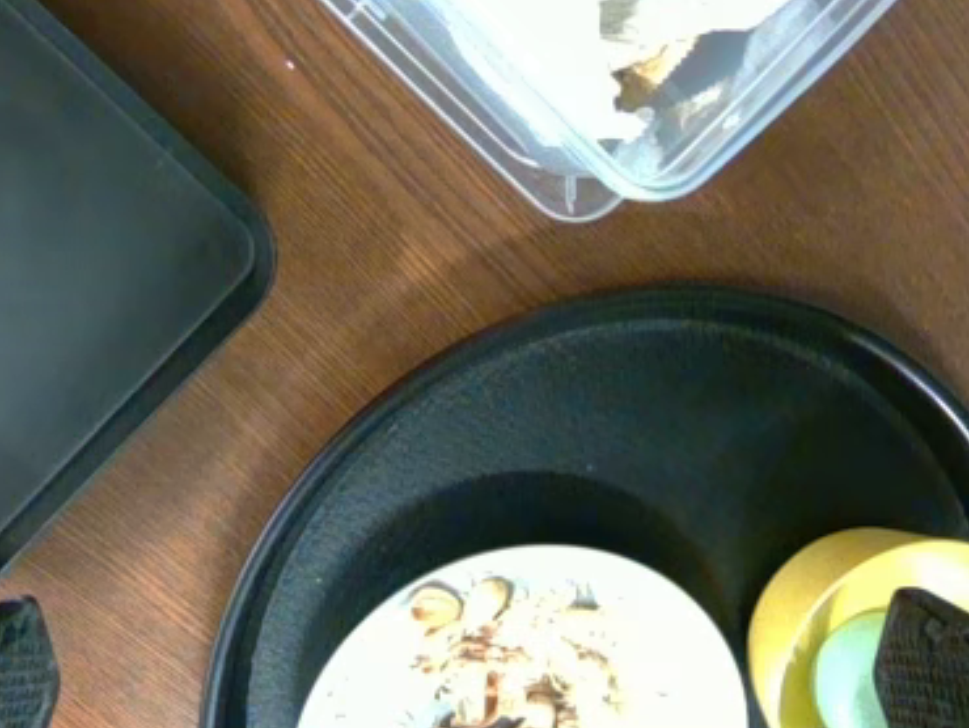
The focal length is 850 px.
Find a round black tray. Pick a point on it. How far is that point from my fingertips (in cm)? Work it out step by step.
Where the fingertips would meet: at (467, 641), depth ≈ 9.5 cm
Round black tray: at (684, 425), depth ≈ 34.8 cm
Ahead = object depth − fingertip depth = 34.8 − 9.5 = 25.3 cm
Right of the fingertips ≈ 8.6 cm
Down from the fingertips ≈ 0.1 cm
Total distance = √(ahead² + right² + down²) = √(25.3² + 8.6² + 0.1²) = 26.7 cm
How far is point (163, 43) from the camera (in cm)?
29.6
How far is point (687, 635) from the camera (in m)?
0.35
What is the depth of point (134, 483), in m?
0.32
